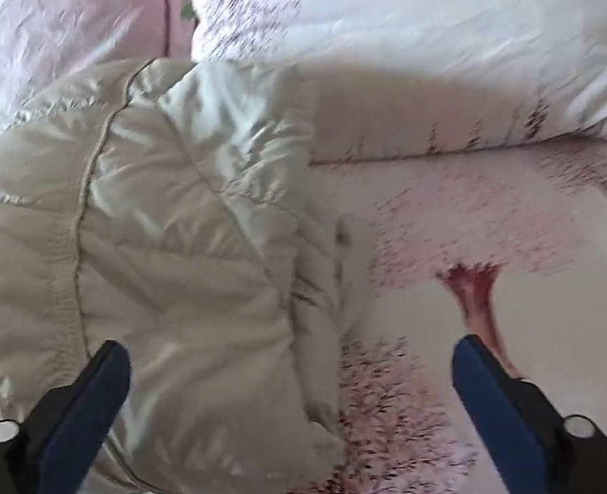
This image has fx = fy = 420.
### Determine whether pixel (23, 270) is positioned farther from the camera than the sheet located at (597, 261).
No.

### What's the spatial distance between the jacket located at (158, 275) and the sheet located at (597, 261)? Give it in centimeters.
26.7

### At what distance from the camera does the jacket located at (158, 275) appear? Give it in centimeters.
14.6

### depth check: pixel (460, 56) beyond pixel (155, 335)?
Yes.

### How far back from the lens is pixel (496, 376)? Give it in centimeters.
8.8

